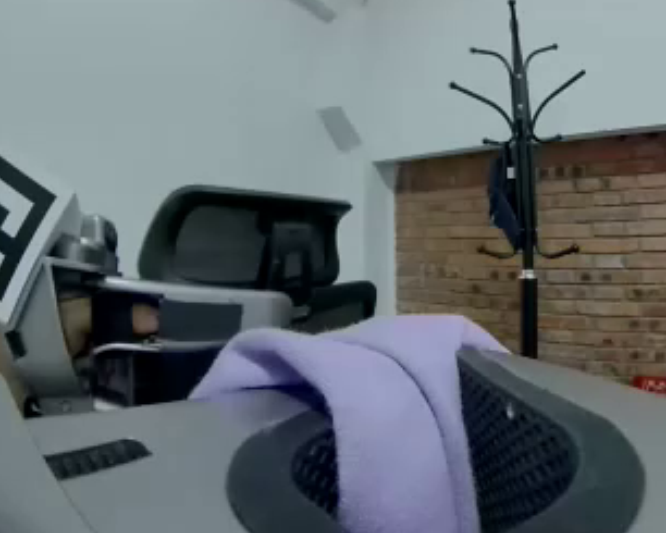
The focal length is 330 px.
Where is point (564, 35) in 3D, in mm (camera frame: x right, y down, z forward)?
(779, -804, 767)

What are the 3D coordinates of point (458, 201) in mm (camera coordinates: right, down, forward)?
(524, -269, 1307)

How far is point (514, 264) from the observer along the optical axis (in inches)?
45.55

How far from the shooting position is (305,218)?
1.649ft

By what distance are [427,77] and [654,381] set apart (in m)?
1.51

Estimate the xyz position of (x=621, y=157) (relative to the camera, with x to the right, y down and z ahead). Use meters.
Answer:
(0.988, -0.345, 0.805)

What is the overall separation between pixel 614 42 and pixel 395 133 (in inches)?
37.94

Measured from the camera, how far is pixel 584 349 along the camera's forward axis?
3.249ft

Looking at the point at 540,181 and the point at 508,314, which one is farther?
the point at 508,314

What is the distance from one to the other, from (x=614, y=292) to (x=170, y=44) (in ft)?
5.72

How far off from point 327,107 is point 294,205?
104.8 centimetres

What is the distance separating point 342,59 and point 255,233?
1.28 m

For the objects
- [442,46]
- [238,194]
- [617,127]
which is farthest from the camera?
[442,46]

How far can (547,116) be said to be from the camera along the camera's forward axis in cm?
87.1

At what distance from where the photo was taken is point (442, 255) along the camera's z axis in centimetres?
138.7

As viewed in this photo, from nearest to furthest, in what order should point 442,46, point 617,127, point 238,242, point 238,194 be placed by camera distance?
point 238,194
point 238,242
point 617,127
point 442,46

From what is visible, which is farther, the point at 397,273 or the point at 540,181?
the point at 397,273

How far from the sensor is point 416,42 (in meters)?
1.22

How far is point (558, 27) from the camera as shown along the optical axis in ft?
2.55

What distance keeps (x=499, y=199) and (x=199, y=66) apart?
1.07 m

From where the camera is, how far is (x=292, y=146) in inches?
52.19

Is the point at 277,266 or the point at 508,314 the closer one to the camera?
the point at 277,266

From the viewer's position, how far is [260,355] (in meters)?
0.10
